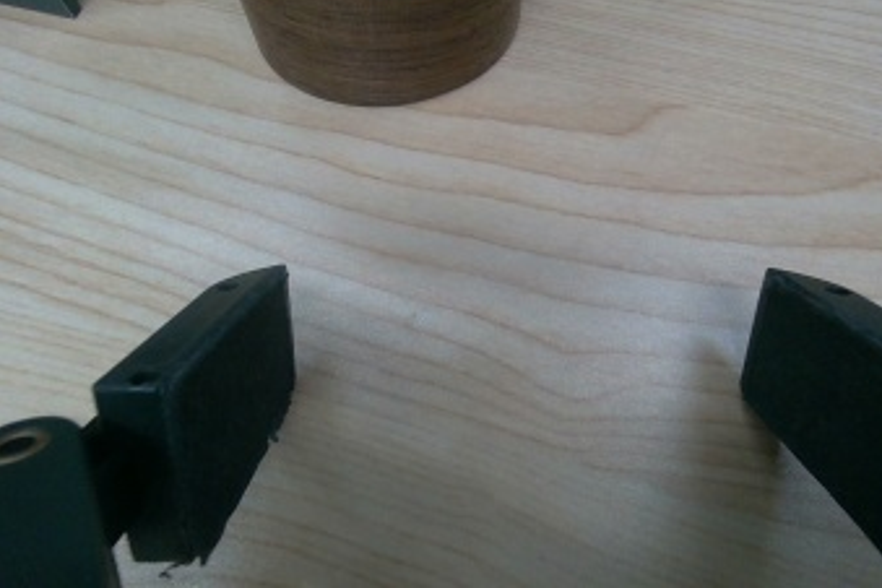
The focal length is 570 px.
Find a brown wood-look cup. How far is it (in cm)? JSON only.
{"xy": [373, 42], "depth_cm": 11.7}
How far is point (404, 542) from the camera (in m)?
0.09
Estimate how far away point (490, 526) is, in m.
0.09
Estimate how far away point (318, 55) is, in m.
0.12
